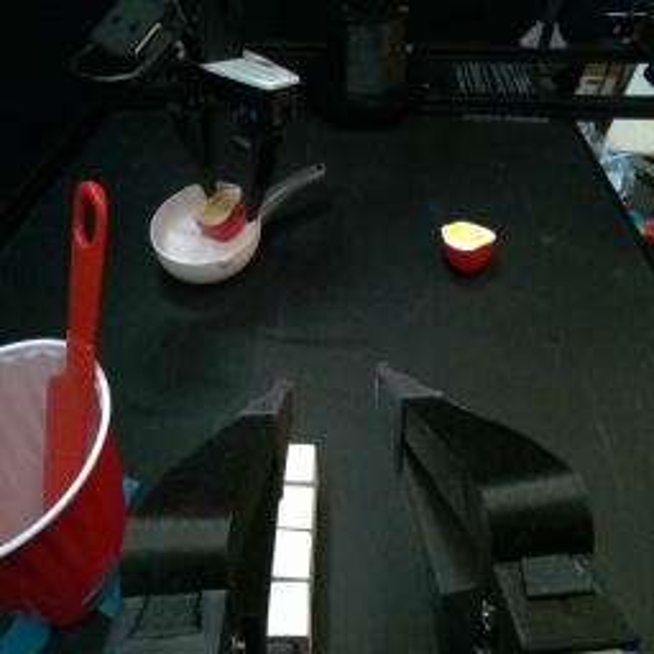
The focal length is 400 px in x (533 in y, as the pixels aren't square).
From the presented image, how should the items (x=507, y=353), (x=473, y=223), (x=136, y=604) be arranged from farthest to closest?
(x=473, y=223) > (x=507, y=353) > (x=136, y=604)

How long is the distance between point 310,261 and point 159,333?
0.521 ft

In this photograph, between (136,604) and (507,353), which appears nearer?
(136,604)

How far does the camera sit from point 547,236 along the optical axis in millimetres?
436

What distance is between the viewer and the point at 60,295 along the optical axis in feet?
1.356

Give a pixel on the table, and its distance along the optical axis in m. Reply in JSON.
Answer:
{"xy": [463, 358], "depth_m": 0.346}

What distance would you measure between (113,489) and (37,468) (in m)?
0.070

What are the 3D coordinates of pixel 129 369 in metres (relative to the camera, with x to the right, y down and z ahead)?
(-0.177, 0.026, 0.354)

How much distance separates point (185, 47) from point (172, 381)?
0.686ft

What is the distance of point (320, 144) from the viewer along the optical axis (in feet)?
1.840

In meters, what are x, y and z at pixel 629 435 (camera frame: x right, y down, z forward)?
(0.227, 0.060, 0.298)

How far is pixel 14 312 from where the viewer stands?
40.0 centimetres

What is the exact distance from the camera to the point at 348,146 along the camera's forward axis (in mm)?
555

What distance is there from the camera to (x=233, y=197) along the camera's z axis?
42.7 centimetres

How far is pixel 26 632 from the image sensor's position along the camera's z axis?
233 millimetres

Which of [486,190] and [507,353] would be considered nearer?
[507,353]

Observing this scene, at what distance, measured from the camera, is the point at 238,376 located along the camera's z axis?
0.344m

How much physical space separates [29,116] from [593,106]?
79.5cm
